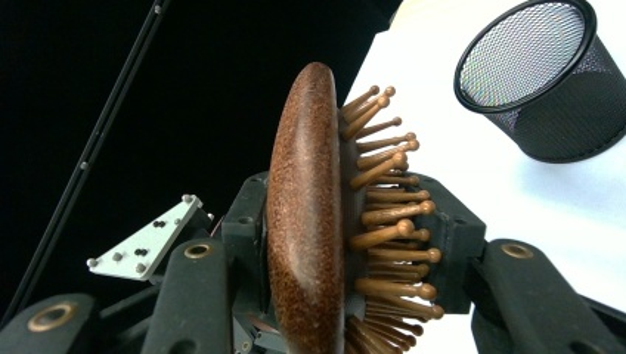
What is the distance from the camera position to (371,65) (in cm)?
57.0

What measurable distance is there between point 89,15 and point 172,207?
657 millimetres

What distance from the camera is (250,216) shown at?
0.079 m

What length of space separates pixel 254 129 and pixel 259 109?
8.0 cm

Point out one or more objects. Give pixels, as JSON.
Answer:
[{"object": "cup", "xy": [539, 81]}]

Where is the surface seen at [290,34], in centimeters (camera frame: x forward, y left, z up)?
(131.3, 9.2, 58.1)

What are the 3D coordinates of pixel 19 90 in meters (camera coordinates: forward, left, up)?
(0.900, 0.826, 0.241)

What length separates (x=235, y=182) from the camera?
1315 millimetres

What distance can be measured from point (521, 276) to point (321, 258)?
0.040 metres

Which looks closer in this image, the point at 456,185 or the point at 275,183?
the point at 275,183

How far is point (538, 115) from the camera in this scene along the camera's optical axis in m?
0.214

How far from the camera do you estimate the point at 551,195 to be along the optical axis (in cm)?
25.7

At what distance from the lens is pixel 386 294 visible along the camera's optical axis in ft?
0.258

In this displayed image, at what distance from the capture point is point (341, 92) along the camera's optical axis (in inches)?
60.49

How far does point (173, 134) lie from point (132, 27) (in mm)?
358

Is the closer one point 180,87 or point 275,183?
point 275,183

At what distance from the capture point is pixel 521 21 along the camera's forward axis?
9.22 inches

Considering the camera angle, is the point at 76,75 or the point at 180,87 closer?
the point at 76,75
